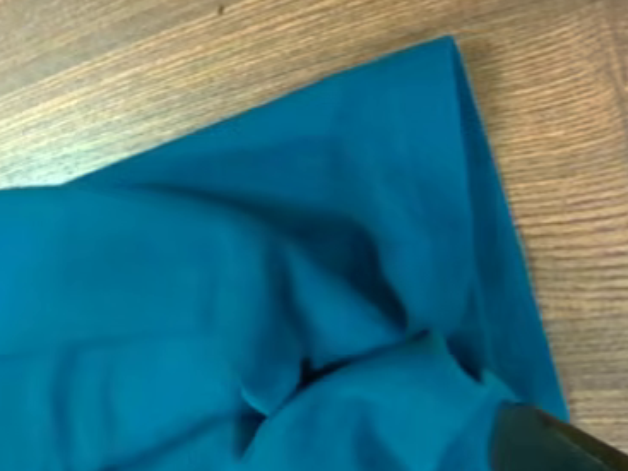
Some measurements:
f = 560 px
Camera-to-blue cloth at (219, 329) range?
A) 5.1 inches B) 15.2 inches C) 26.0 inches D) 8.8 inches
D)

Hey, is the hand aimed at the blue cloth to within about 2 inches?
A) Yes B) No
B)

